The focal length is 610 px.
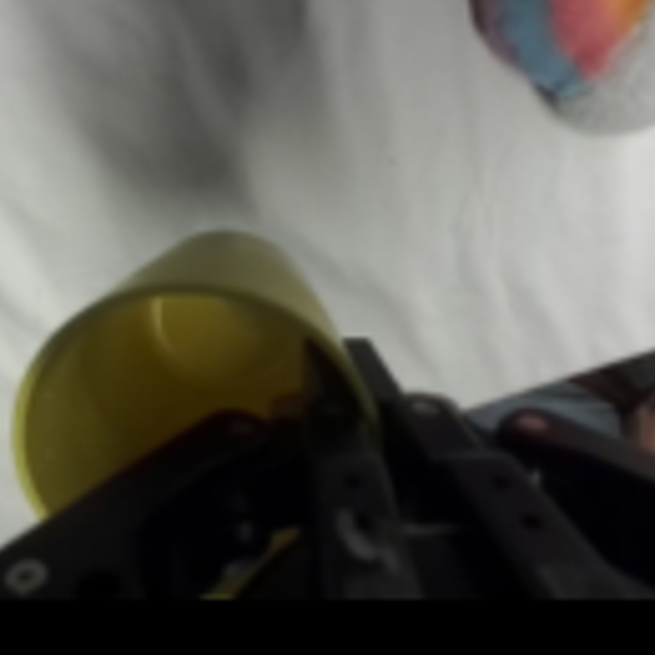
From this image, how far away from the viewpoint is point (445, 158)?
0.296 metres

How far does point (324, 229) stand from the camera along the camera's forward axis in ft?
0.994

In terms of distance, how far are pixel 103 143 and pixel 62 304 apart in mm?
88

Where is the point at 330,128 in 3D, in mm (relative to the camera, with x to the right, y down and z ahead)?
(1, -91, 277)

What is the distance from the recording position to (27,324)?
0.298 metres

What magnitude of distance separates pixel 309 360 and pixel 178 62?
16.5 cm

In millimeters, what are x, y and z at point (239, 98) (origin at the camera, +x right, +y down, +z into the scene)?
(-39, -101, 261)

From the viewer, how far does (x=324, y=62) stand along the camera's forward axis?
10.26 inches

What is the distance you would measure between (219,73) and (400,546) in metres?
0.226

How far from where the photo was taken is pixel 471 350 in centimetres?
36.2

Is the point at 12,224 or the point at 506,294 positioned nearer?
the point at 12,224

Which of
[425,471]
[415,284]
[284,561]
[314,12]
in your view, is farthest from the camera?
[415,284]

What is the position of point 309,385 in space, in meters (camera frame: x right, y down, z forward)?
(-0.004, 0.013, 0.139)

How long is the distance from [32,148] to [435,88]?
18.3 centimetres

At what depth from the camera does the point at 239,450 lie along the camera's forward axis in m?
0.110

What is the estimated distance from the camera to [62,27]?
0.230 meters

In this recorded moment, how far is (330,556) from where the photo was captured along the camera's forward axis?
79 mm

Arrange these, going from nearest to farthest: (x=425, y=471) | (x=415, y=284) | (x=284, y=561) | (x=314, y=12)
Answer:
(x=284, y=561)
(x=425, y=471)
(x=314, y=12)
(x=415, y=284)

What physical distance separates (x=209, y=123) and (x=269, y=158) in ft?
0.107

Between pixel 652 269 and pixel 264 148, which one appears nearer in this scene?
pixel 264 148

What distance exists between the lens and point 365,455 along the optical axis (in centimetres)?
10.4

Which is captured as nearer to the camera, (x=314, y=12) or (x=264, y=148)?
(x=314, y=12)

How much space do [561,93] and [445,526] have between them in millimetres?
215
